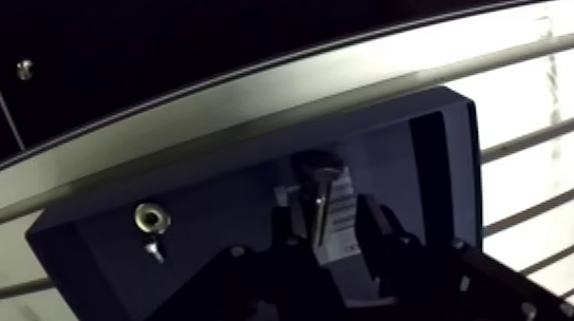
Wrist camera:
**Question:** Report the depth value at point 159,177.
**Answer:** 16.5 centimeters

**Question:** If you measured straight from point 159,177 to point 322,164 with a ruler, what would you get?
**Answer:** 7.1 centimeters

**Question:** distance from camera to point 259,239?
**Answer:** 19.8 centimeters

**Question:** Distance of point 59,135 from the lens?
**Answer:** 17.7 centimeters

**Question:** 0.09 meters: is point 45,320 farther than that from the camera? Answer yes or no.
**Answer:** Yes

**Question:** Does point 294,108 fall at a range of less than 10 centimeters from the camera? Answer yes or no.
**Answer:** No

